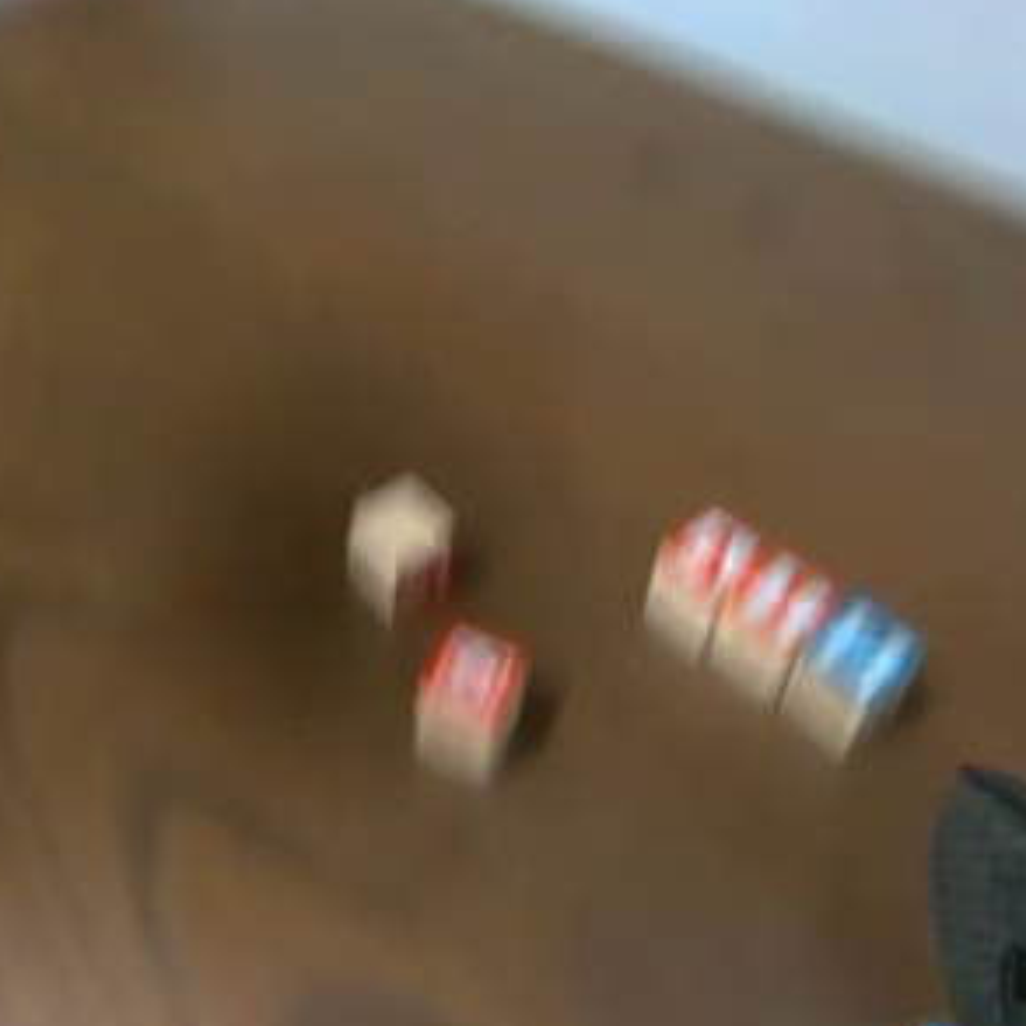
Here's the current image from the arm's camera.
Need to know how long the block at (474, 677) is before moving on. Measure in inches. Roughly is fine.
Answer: 2 inches
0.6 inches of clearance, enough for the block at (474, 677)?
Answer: no
